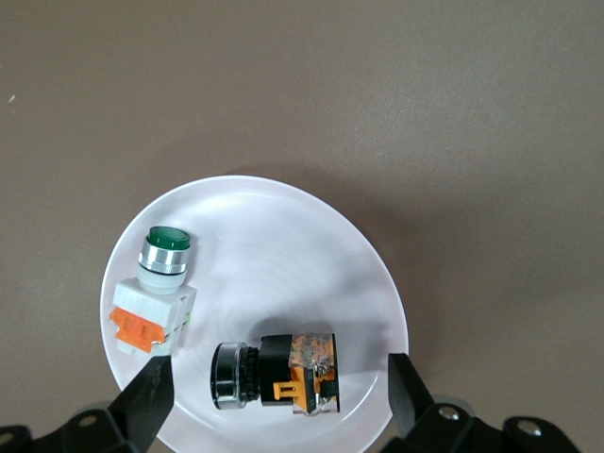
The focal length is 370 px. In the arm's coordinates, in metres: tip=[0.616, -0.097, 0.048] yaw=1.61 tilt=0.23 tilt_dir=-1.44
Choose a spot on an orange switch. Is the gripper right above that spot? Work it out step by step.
Orange switch: at (274, 374)
Going straight down, the gripper lands at: (306, 315)
Error right in the image: about -0.011 m
Error up in the image: about -0.021 m
Image right, in the arm's axes = (cos(yaw), sin(yaw)) = (cos(1.61), sin(1.61)) = (-0.039, 0.999)
Image up, in the arm's axes = (-sin(yaw), cos(yaw)) = (-0.999, -0.039)
Move = error right * image right + error up * image up = -0.011 * (-0.039, 0.999) + (-0.021) * (-0.999, -0.039) = (0.021, -0.010) m
Target = tip + move = (0.616, -0.097) + (0.021, -0.010) = (0.637, -0.107) m
Distance to move = sqrt(0.021^2 + (-0.010)^2) = 0.023 m
Lined up (within 0.02 m)? 0.023 >= 0.02, so no
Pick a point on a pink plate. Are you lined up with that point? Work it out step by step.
Pink plate: at (283, 245)
Going straight down, the gripper lands at: (306, 315)
Error right in the image: about -0.012 m
Error up in the image: about 0.043 m
Image right, in the arm's axes = (cos(yaw), sin(yaw)) = (cos(1.61), sin(1.61)) = (-0.039, 0.999)
Image up, in the arm's axes = (-sin(yaw), cos(yaw)) = (-0.999, -0.039)
Move = error right * image right + error up * image up = -0.012 * (-0.039, 0.999) + 0.043 * (-0.999, -0.039) = (-0.042, -0.014) m
Target = tip + move = (0.616, -0.097) + (-0.042, -0.014) = (0.574, -0.111) m
Distance to move = sqrt((-0.042)^2 + (-0.014)^2) = 0.044 m
Lined up (within 0.02 m)? 0.044 >= 0.02, so no
